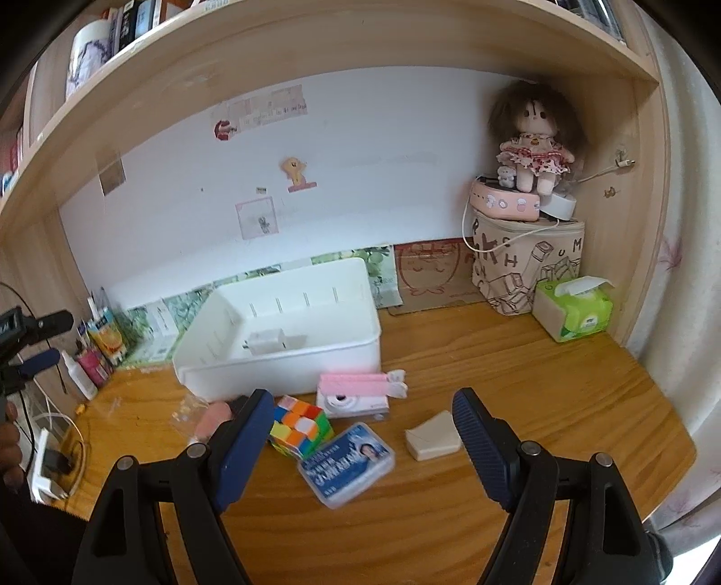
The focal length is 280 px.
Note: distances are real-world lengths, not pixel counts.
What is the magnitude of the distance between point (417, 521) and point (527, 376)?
0.811 feet

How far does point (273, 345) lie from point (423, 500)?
11.91 inches

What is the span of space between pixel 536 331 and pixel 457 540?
0.355m

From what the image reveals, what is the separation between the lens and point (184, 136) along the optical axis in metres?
0.342

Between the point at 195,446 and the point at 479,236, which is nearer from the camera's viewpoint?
the point at 195,446

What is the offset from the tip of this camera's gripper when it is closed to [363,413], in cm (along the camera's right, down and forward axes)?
(-0.3, 7.8, 19.0)

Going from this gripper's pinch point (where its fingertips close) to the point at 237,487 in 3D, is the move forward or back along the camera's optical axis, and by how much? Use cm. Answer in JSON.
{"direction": "back", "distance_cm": 6.0}

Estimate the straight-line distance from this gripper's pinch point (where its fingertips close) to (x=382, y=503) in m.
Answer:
0.191

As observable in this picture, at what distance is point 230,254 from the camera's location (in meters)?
0.487

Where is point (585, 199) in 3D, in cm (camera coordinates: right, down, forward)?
(39.2, -21.3, 34.5)

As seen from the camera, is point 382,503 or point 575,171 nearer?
point 382,503

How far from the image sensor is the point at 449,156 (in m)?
0.425

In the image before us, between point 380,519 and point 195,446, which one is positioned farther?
point 380,519

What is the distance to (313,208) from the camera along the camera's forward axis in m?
0.461

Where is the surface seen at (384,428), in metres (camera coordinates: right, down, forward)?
(0.023, 0.134, 0.319)

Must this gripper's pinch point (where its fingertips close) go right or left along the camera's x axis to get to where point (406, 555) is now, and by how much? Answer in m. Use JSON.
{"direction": "right", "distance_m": 0.038}

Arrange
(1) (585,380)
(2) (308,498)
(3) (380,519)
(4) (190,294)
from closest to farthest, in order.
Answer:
(3) (380,519) < (2) (308,498) < (1) (585,380) < (4) (190,294)

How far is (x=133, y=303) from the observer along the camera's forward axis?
50.7cm

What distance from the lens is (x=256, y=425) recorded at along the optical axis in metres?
0.092

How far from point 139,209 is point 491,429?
0.650 meters

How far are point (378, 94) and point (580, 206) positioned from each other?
406 millimetres

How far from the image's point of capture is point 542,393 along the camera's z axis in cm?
31.1

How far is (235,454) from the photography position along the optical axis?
0.072 meters

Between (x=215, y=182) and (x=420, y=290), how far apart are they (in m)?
0.452

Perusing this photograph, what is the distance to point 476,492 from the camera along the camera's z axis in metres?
0.231

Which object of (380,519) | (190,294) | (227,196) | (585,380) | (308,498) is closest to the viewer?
(380,519)

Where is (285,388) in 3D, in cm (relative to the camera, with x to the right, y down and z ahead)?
(-11.0, 9.6, 36.3)
